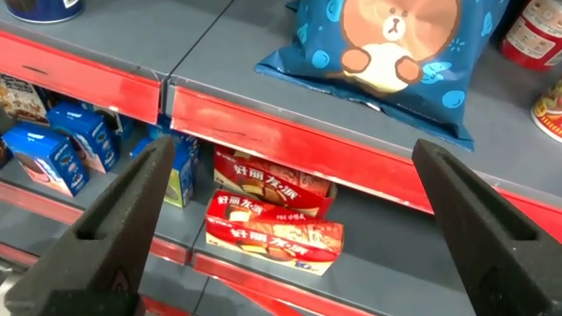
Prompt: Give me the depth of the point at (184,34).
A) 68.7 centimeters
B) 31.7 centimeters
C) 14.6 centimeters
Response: B

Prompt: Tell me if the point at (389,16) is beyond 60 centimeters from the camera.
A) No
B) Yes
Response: A

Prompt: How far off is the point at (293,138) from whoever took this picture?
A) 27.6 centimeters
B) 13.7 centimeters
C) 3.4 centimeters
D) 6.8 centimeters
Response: A

